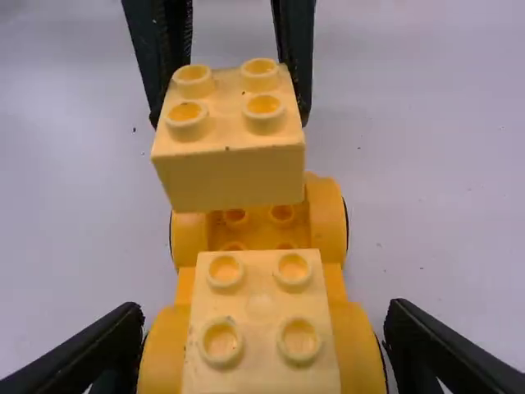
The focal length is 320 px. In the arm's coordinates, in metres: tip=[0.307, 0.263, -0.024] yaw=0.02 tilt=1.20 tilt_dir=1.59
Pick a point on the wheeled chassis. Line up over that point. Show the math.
Wheeled chassis: pixel (328, 222)
Where the gripper would land: (265, 318)
Offset right in the image ≈ 0.019 m
Offset up in the image ≈ 0.025 m
Image right, in the arm's axes = (cos(yaw), sin(yaw)) = (cos(0.02), sin(0.02)) = (1.000, 0.020)
Image up, in the arm's axes = (-sin(yaw), cos(yaw)) = (-0.020, 1.000)
Move = offset right * image right + offset up * image up = 0.019 * (1.000, 0.020) + 0.025 * (-0.020, 1.000) = (0.018, 0.025) m
New position = tip + move = (0.307, 0.263) + (0.018, 0.025) = (0.325, 0.288) m
Length of the move = sqrt(0.018^2 + 0.025^2) = 0.031 m
Lined up before the move (within 0.02 m)? 0.031 >= 0.02, so no
